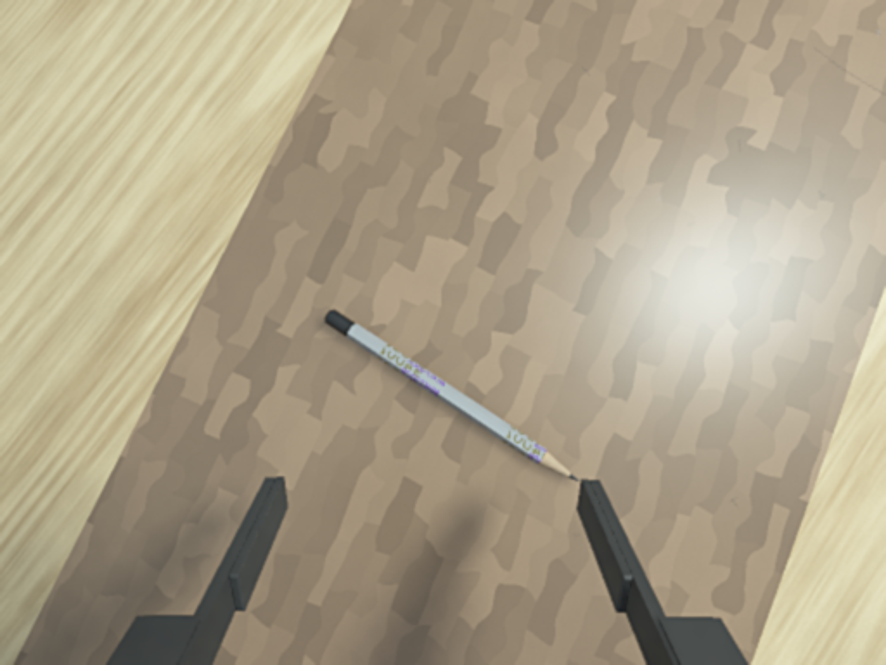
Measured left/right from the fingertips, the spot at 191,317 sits 4.2 inches to the left.
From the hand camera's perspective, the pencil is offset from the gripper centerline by 0.2 inches up.
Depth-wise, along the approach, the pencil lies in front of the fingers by 2.2 inches.
